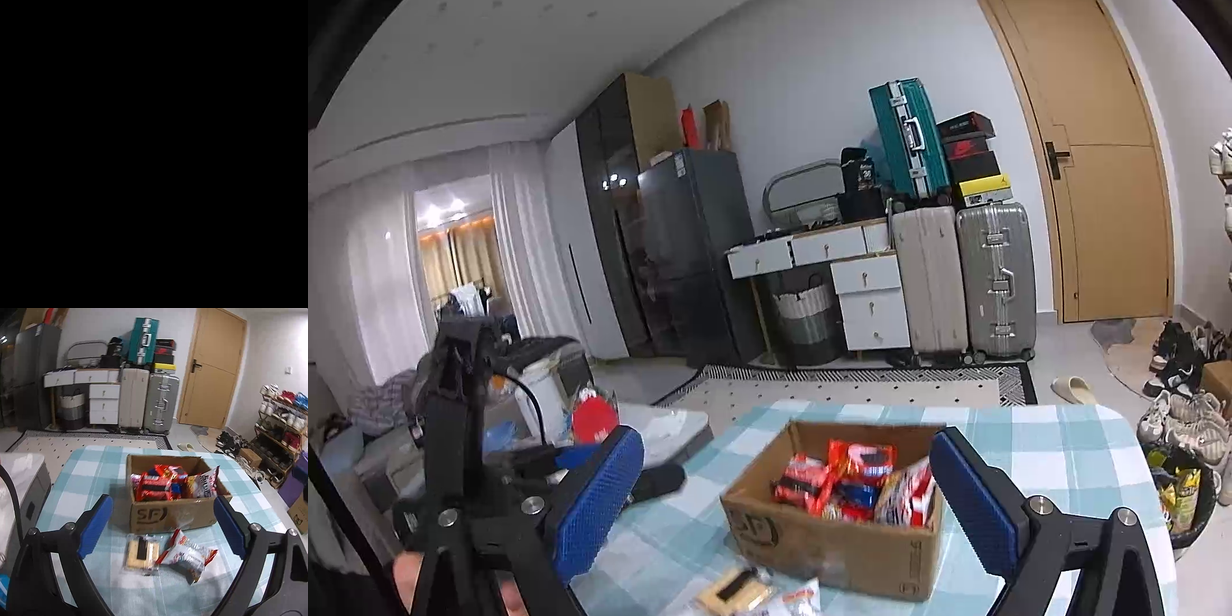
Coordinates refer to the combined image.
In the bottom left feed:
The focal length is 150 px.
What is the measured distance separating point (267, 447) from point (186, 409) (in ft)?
5.208

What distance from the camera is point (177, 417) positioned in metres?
2.639

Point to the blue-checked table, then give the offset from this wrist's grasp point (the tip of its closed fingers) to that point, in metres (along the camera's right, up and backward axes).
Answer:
(84, 479), offset (-0.259, -0.031, -0.351)

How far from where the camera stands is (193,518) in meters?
0.344

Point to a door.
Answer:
[214,367]

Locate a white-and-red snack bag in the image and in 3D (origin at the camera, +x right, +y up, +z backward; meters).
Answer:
[188, 554], at (0.071, -0.201, -0.263)

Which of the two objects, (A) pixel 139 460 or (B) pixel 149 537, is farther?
(A) pixel 139 460

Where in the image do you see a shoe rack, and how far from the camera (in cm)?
[283, 422], 125.3 cm

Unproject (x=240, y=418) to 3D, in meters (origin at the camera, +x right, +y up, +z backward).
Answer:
(1.755, 0.898, -2.512)

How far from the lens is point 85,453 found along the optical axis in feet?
2.013

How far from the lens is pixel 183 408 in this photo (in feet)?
8.381

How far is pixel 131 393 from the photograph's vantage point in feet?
5.801

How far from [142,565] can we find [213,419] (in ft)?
9.836

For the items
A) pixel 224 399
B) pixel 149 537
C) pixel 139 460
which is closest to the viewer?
pixel 149 537

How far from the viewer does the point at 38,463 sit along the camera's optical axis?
63.4 cm

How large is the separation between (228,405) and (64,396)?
301.7cm

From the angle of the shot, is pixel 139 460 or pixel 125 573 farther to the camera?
pixel 139 460

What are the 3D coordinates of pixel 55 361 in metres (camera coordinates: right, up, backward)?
(-1.592, 1.538, -1.478)

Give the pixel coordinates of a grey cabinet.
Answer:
(25, 488)

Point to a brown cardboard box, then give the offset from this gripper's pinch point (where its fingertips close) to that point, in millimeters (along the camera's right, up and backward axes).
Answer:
(167, 516), offset (22, -97, -190)

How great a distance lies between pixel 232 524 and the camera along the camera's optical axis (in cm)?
7.8

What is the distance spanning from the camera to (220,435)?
2598mm

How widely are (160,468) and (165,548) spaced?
224mm
